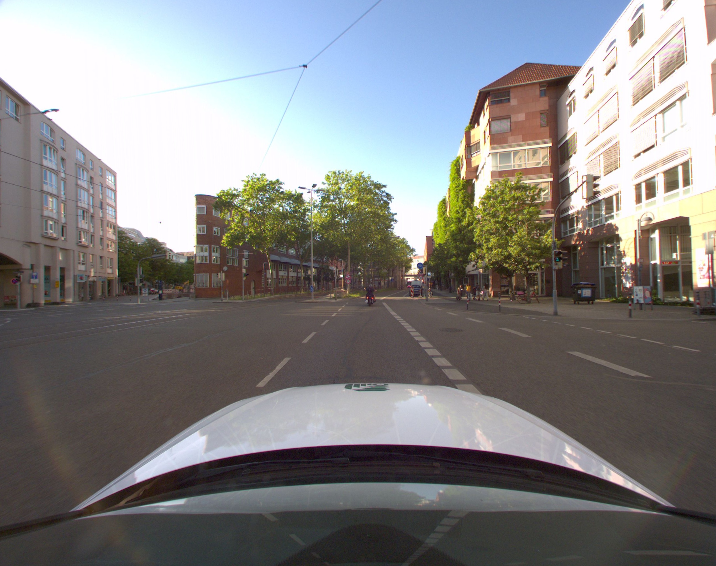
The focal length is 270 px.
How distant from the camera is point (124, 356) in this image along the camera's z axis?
5880 mm

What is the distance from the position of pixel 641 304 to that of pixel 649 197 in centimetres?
882

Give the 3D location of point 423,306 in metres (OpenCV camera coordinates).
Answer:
(4.34, 1.73, 19.12)

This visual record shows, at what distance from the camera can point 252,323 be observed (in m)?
10.6

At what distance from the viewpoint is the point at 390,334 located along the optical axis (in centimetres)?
790

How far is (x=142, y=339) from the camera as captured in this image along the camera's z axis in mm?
7754

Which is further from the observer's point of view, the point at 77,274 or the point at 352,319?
the point at 77,274

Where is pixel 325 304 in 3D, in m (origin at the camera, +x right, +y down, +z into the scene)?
(-2.96, 1.78, 21.27)

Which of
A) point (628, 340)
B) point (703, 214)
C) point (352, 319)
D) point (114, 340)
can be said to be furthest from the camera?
point (703, 214)

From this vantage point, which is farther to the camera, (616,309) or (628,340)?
(616,309)

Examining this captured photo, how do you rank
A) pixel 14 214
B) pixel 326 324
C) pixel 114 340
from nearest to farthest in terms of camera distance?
pixel 114 340
pixel 326 324
pixel 14 214

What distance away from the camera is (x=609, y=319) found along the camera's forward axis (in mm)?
10912

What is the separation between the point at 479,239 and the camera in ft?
75.6

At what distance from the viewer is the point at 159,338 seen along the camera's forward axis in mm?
7789

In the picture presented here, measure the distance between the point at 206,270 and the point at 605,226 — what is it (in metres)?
52.1

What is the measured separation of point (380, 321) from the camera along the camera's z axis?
10.8 meters

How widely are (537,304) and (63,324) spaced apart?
88.4 ft

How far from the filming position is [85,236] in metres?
35.3

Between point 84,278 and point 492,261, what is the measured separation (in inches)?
1874

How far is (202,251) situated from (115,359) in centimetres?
5527

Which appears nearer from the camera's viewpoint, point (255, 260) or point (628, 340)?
point (628, 340)

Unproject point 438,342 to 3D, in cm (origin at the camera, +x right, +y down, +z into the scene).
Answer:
(187, 151, 667)

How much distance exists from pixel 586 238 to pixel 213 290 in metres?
51.2
